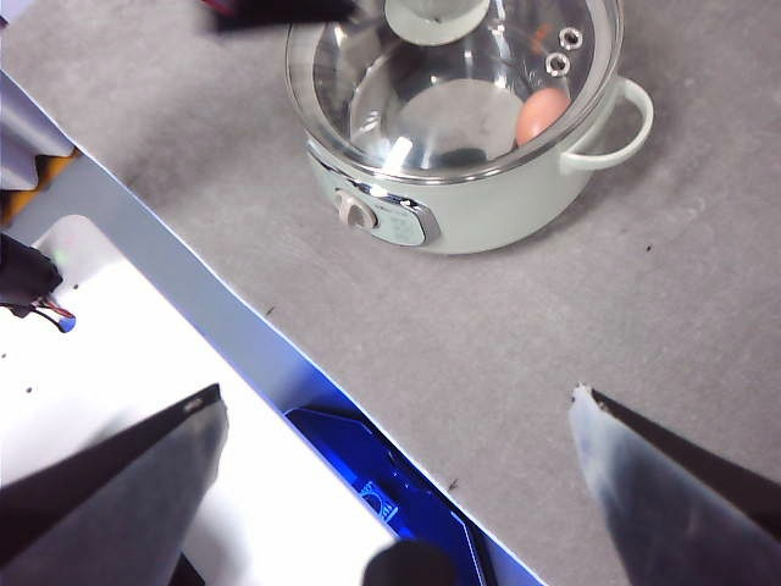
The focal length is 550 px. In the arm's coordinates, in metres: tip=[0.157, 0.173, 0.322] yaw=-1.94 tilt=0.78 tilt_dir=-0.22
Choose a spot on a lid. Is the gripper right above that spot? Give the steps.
Lid: at (419, 90)
Going straight down, the gripper lands at: (455, 483)
Gap right in the picture: about -0.022 m
Gap up in the picture: about 0.345 m
Picture right, in the arm's axes = (cos(yaw), sin(yaw)) = (cos(-1.94), sin(-1.94)) = (-0.361, -0.933)
Picture up, in the arm's axes = (-sin(yaw), cos(yaw)) = (0.933, -0.361)
Move = gap right * picture right + gap up * picture up = -0.022 * (-0.361, -0.933) + 0.345 * (0.933, -0.361) = (0.330, -0.104) m
Target = tip + move = (0.157, 0.173) + (0.330, -0.104) = (0.487, 0.069) m
Length of the move = sqrt(0.330^2 + (-0.104)^2) = 0.346 m
Lined up (within 0.02 m)? 0.346 >= 0.02, so no
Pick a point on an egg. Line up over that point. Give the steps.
Egg: at (546, 104)
Going straight down, the gripper lands at: (455, 483)
Gap right in the picture: about 0.080 m
Gap up in the picture: about 0.261 m
Picture right, in the arm's axes = (cos(yaw), sin(yaw)) = (cos(-1.94), sin(-1.94)) = (-0.361, -0.933)
Picture up, in the arm's axes = (-sin(yaw), cos(yaw)) = (0.933, -0.361)
Move = gap right * picture right + gap up * picture up = 0.080 * (-0.361, -0.933) + 0.261 * (0.933, -0.361) = (0.215, -0.169) m
Target = tip + move = (0.157, 0.173) + (0.215, -0.169) = (0.372, 0.004) m
Length of the move = sqrt(0.215^2 + (-0.169)^2) = 0.273 m
Lined up to begin with (within 0.02 m)? 0.273 >= 0.02, so no
